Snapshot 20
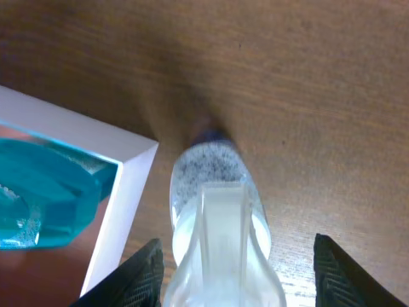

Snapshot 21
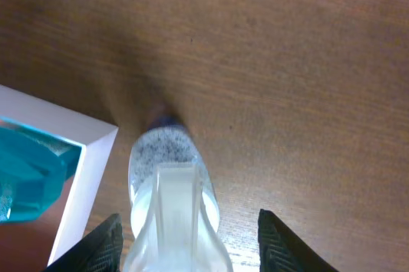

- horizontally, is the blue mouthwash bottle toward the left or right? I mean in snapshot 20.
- left
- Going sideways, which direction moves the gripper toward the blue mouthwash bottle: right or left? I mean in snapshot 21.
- left
